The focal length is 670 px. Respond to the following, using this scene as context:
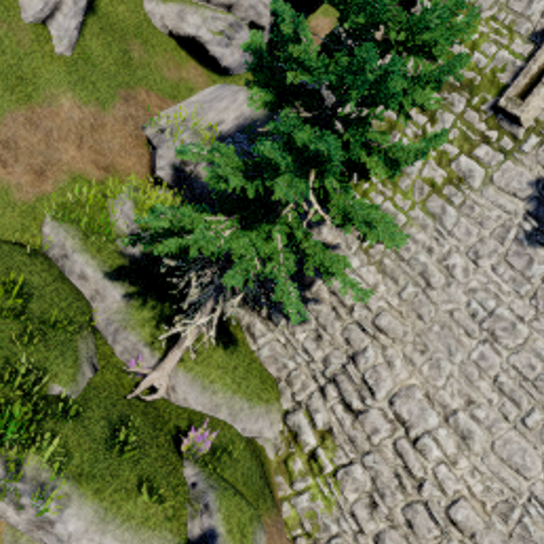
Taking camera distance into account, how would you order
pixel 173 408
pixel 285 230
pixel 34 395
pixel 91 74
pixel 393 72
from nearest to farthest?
pixel 393 72 → pixel 34 395 → pixel 285 230 → pixel 173 408 → pixel 91 74

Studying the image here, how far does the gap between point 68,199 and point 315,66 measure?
8233mm

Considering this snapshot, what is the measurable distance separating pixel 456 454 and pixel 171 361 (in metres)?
5.62

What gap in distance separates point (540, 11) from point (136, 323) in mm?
9920

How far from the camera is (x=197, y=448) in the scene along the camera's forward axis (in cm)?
1181

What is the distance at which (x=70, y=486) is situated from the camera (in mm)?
9985

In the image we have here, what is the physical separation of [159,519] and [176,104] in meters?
14.8

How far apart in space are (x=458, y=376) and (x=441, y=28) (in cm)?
614

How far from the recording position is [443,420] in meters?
13.0

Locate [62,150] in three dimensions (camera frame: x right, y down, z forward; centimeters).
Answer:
(-546, -306, 1720)

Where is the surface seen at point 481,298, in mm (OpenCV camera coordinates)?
(3870, 557, 13050)

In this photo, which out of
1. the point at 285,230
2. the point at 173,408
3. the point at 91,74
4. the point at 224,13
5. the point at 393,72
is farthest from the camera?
the point at 224,13

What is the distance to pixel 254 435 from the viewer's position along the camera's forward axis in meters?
13.9

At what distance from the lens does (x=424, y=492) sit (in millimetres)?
12395

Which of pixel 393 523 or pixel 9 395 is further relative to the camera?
pixel 393 523

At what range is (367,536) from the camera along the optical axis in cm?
1277

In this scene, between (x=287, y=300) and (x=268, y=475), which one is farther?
(x=268, y=475)

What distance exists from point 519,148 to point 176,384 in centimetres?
805

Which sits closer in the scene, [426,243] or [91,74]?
[426,243]

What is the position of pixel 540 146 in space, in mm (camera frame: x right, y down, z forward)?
(4817, -2214, 12958)

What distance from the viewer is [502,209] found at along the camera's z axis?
1316cm

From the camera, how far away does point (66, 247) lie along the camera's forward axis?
590 inches

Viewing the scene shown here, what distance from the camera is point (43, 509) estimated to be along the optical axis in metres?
9.59
